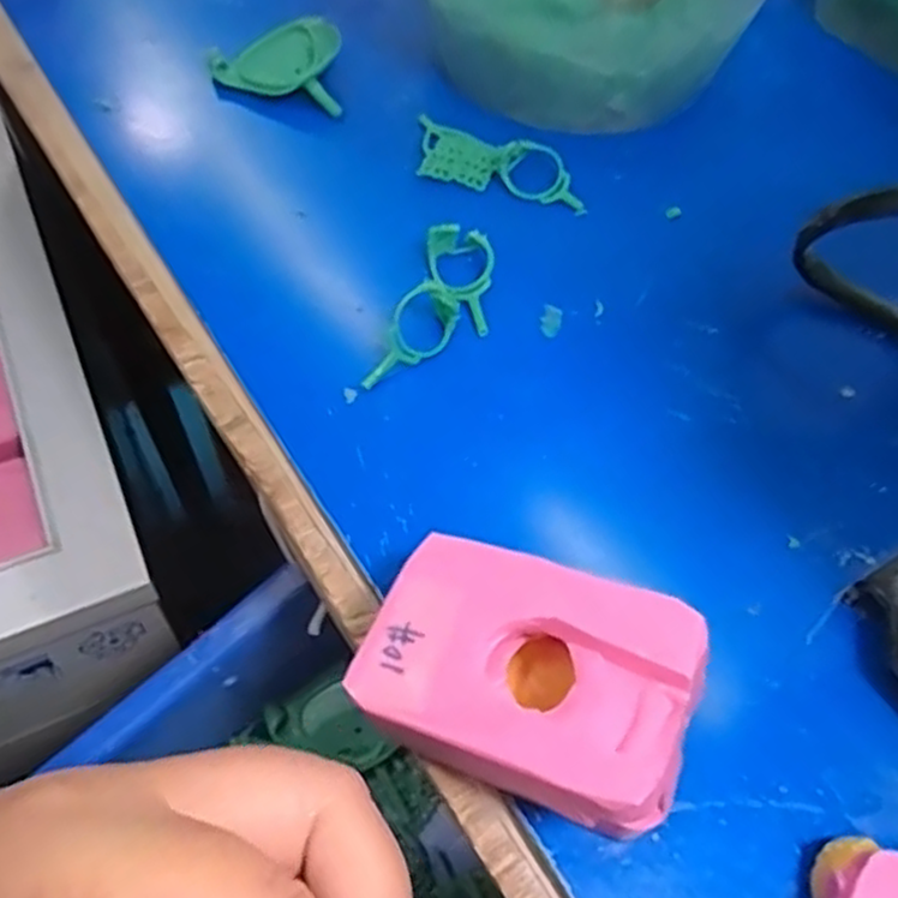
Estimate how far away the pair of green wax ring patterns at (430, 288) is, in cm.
27.7
